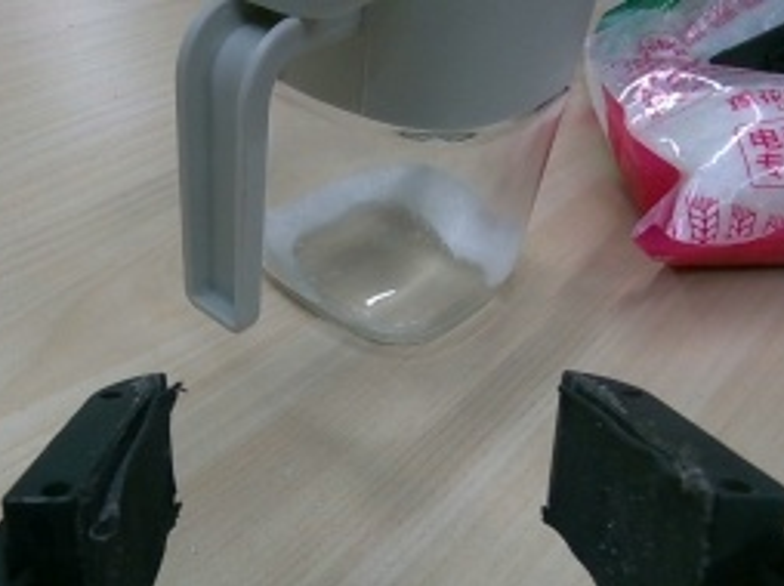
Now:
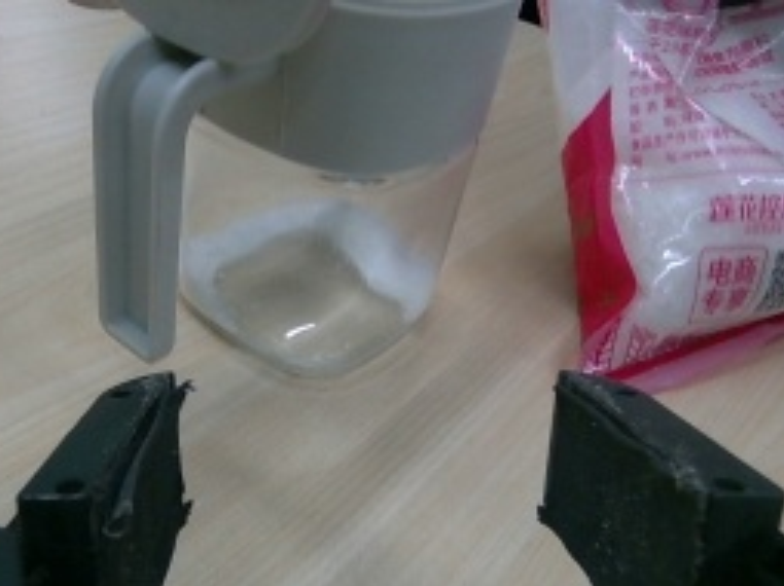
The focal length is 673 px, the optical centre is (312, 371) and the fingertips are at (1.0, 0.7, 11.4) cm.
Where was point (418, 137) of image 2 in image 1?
[505, 87]
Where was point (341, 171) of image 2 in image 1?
[424, 127]
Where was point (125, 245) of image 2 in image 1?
[209, 216]
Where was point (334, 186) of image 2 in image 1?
[417, 144]
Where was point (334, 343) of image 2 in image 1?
[417, 310]
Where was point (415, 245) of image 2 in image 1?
[498, 207]
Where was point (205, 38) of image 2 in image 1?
out of view
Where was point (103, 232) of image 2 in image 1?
[187, 206]
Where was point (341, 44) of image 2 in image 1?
out of view
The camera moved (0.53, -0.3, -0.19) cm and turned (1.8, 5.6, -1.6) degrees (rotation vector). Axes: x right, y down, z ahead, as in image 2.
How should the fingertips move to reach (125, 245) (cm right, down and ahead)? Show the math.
In image 1: (209, 216)
Lens distortion: small
With the camera's turn undone = (209, 216) rotated by (-1.8, -5.6, 1.6) degrees = (146, 232)
Shift in x = 146 - 125 = 21 px
Pixels from centre = 146 - 312 = -166 px
Depth = (focal length * move right - pixels from centre * move ahead) / shift = (673 * 0.53 - (-166) * (-0.19)) / 21 = (356.69 - 31.54) / 21 = 325.15 / 21 = 15.5 cm
Right of the camera = (x - centre x) * depth / focal length = (125 - 312) * 15.5 / 673 = -4.3 cm
Down from the camera = (y - centre y) * depth / focal length = (245 - 371) * 15.5 / 673 = -2.9 cm
Offset = (right, down, depth) - fingertips = (-4.3, -2.9, 15.5) - (1.0, 0.7, 11.4) = (-5.3, -3.6, 4.1) cm
Would the fingertips close on that exact spot? no
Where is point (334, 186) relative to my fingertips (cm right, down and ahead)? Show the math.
In image 1: (417, 144)
Lens distortion: small
With the camera's turn undone = (417, 144) rotated by (-1.8, -5.6, 1.6) degrees = (356, 172)
Shift in x = 356 - 334 = 22 px
Pixels from centre = 356 - 312 = 44 px
Depth = (focal length * move right - pixels from centre * move ahead) / shift = (673 * 0.53 - 44 * (-0.19)) / 22 = (356.69 - (-8.36)) / 22 = 365.05 / 22 = 16.6 cm
Right of the camera = (x - centre x) * depth / focal length = (334 - 312) * 16.6 / 673 = 0.5 cm
Down from the camera = (y - centre y) * depth / focal length = (186 - 371) * 16.6 / 673 = -4.6 cm
Offset = (right, down, depth) - fingertips = (0.5, -4.6, 16.6) - (1.0, 0.7, 11.4) = (-0.5, -5.3, 5.2) cm
Would the fingertips close on that exact spot? no
